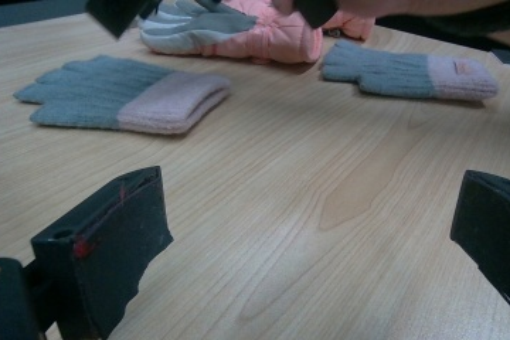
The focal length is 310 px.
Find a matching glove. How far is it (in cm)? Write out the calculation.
Location: (412, 75)
Edge pixels: (323, 62), (498, 87)
Apparent span = sqrt((498 - 323)^2 + (87 - 62)^2) = 177 px
Actual span ≈ 15.7 cm
Depth = focal length * actual span / apparent span = 310 * 15.7 / 177 = 27.5 cm
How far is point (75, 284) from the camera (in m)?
0.058
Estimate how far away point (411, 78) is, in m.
0.280
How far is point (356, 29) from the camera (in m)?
0.378
